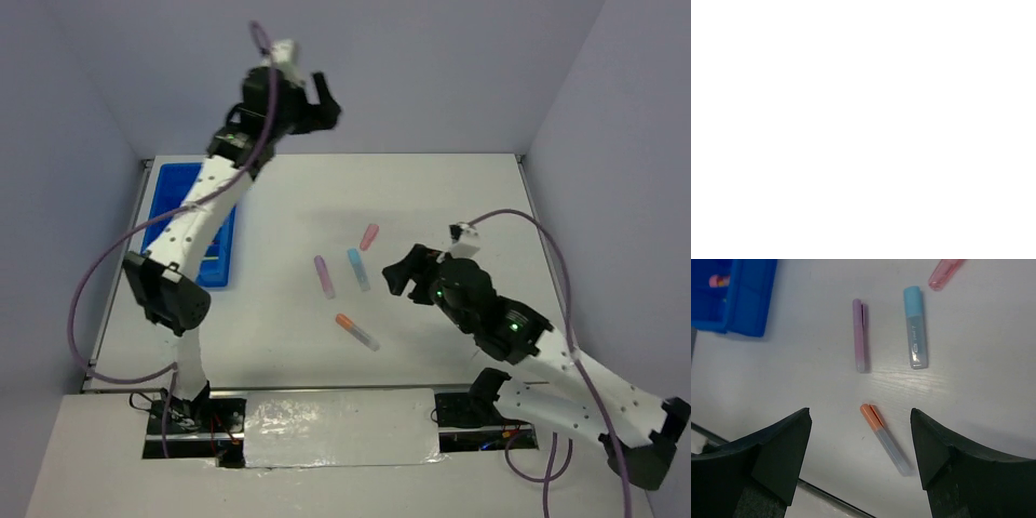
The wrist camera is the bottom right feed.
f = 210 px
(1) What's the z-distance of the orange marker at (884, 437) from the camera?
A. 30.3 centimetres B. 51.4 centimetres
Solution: A
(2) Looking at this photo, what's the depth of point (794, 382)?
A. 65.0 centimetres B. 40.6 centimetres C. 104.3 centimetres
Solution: B
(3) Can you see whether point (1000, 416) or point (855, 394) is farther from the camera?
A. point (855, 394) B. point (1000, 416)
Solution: A
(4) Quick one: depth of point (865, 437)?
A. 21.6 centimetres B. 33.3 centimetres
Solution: B
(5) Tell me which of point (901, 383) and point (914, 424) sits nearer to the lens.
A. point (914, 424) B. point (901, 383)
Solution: A
